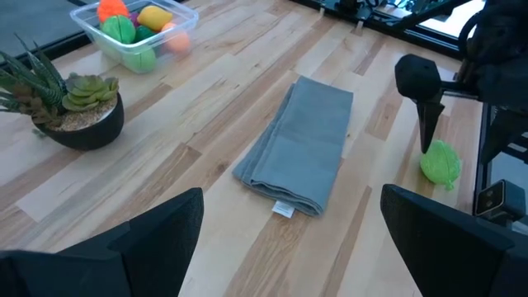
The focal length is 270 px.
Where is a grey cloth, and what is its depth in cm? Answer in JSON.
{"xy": [289, 167], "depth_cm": 36.0}
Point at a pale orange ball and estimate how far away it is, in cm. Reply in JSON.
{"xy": [176, 40], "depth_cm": 49.8}
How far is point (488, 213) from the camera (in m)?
0.334
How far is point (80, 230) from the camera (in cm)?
30.4
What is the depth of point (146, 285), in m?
0.068
